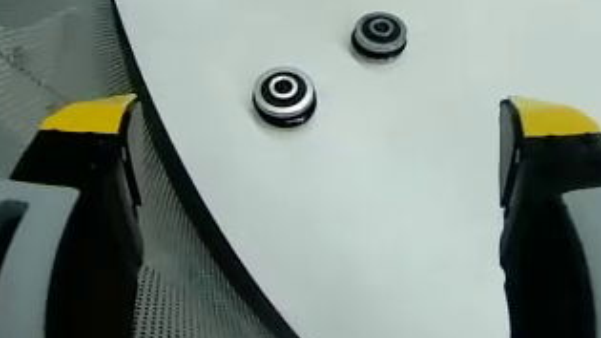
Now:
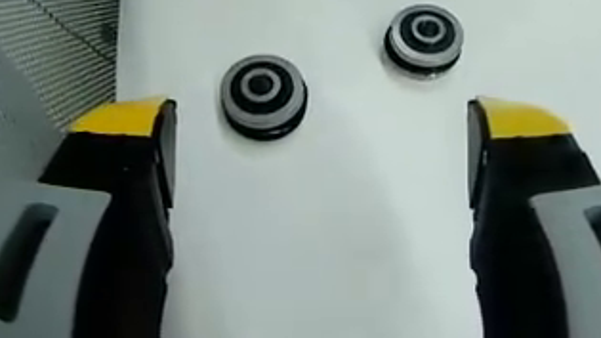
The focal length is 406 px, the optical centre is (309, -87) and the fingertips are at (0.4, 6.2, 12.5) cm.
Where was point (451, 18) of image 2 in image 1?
[395, 18]
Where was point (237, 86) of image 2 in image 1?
[266, 89]
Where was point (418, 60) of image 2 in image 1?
[379, 48]
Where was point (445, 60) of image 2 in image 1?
[397, 46]
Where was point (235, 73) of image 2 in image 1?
[263, 81]
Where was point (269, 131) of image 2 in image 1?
[293, 119]
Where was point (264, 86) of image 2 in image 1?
[285, 87]
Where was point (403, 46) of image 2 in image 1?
[366, 41]
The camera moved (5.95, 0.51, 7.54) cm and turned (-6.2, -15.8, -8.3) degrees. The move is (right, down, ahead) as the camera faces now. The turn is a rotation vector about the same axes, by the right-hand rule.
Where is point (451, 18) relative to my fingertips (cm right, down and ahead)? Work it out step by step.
Match in image 1: (395, 18)
Lens distortion: too large to triangulate
Depth ≈ 21.5 cm
Right of the camera ≈ 8.0 cm
Down from the camera ≈ 6.0 cm
From the fingertips = (right, down, depth) − fingertips = (8.0, 6.0, 21.5) − (0.4, 6.2, 12.5) = (7.6, -0.2, 9.0) cm
Between the fingers? no
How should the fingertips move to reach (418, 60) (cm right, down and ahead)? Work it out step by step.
Match in image 1: (379, 48)
Lens distortion: too large to triangulate
Depth ≈ 19.5 cm
Right of the camera ≈ 5.7 cm
Down from the camera ≈ 7.6 cm
From the fingertips = (right, down, depth) − fingertips = (5.7, 7.6, 19.5) − (0.4, 6.2, 12.5) = (5.3, 1.4, 7.0) cm
Between the fingers? no
